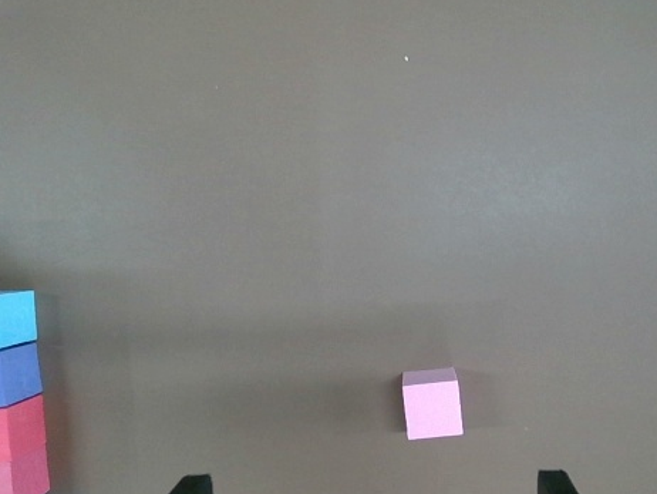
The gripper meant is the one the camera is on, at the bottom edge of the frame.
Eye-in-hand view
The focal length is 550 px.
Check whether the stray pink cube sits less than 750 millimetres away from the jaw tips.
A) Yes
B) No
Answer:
A) Yes
